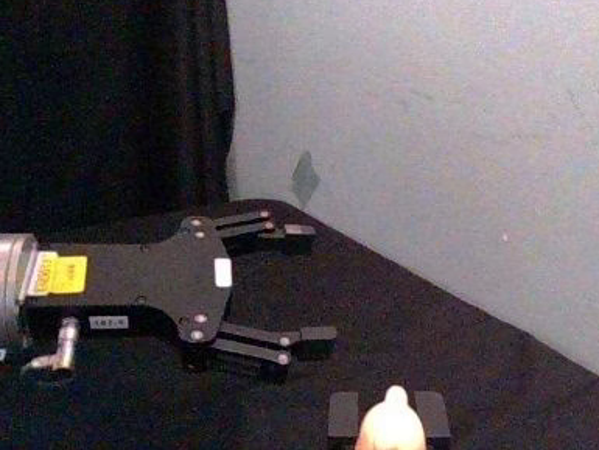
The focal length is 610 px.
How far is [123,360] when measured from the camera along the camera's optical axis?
0.510 meters

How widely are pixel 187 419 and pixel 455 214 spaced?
0.302 metres

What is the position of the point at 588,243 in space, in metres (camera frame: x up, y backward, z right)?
(-0.014, -0.451, 0.222)

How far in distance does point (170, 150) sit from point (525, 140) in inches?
23.81

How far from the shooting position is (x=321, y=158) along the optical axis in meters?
0.762

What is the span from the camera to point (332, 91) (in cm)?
71.2

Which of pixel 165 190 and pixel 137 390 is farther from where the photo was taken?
pixel 165 190

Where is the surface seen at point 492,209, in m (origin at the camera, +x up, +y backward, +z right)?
(0.014, -0.532, 0.172)

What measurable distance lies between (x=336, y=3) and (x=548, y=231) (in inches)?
13.86

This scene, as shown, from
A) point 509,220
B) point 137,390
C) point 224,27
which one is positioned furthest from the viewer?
point 224,27

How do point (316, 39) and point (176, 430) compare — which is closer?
point (176, 430)

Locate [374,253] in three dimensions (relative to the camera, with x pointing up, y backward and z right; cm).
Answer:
(-3.1, -68.7, 8.5)

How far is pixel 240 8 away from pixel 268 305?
47.8 cm

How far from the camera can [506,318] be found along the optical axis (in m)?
0.541

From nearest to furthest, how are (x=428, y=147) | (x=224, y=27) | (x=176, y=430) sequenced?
(x=176, y=430) < (x=428, y=147) < (x=224, y=27)

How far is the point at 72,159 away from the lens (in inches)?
35.57

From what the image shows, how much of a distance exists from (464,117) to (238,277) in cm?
27.9

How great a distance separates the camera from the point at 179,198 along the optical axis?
96.9 cm

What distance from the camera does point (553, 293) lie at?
49.1 centimetres

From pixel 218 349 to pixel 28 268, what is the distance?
0.332ft

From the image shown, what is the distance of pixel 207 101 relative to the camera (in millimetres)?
929

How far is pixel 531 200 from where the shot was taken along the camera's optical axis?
0.492 meters

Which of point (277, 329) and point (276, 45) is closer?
point (277, 329)
